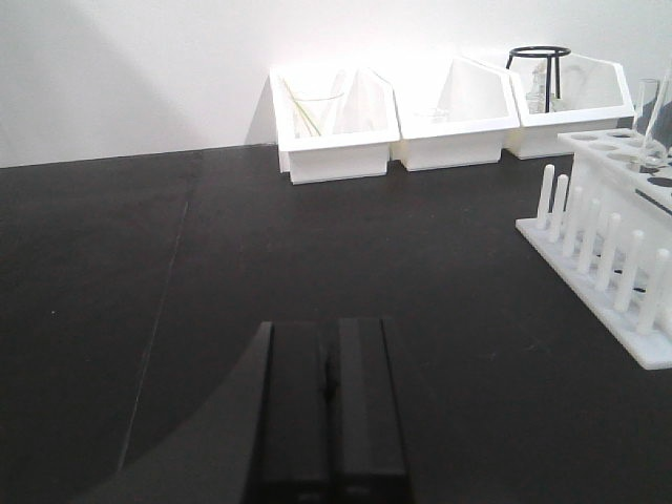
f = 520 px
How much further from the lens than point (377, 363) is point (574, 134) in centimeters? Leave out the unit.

40.4

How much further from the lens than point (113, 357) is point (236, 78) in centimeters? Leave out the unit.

43.5

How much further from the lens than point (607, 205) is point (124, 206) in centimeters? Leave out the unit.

23.1

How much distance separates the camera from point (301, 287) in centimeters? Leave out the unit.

47.2

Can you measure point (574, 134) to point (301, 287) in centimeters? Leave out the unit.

29.9

